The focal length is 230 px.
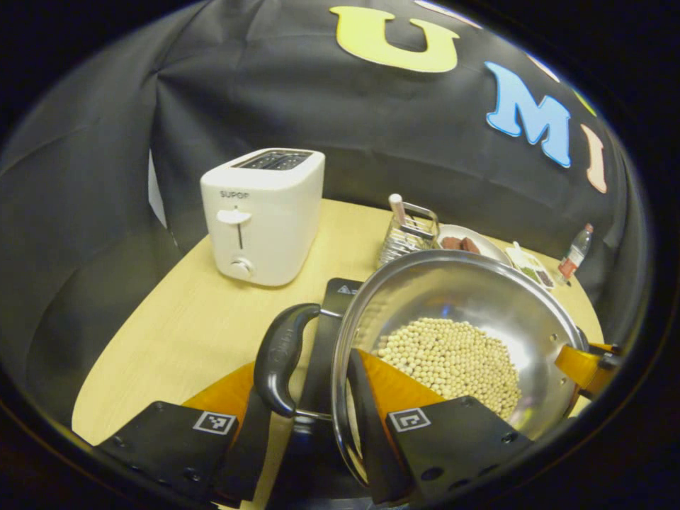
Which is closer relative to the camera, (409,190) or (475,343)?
(475,343)

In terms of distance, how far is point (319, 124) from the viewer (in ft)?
1.486

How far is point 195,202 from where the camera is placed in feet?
1.895

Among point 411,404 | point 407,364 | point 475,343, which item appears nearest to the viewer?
point 411,404

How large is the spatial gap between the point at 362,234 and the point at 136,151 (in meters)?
0.643

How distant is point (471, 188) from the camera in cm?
52.0

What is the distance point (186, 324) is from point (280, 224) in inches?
7.82

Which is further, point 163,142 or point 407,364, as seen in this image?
point 163,142

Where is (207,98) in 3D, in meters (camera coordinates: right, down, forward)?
(-0.318, -0.470, 0.371)

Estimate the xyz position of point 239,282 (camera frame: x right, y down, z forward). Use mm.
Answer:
(-153, 47, 318)

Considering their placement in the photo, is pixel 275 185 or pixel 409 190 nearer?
pixel 275 185

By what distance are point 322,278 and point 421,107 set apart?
19.74 inches

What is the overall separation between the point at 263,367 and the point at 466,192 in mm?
638

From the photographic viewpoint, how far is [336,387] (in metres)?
0.099

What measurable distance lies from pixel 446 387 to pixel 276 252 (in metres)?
0.258

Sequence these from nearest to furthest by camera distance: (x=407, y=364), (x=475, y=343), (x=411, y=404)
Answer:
(x=411, y=404)
(x=407, y=364)
(x=475, y=343)

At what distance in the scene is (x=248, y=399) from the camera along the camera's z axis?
0.255ft

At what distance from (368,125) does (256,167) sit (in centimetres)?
33.9

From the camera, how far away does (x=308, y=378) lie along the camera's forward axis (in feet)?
0.573

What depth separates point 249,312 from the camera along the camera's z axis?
0.911 ft

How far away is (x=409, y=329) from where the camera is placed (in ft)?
0.700

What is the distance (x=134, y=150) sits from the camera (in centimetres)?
34.4

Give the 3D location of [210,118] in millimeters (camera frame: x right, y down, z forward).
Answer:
(-318, -412, 417)
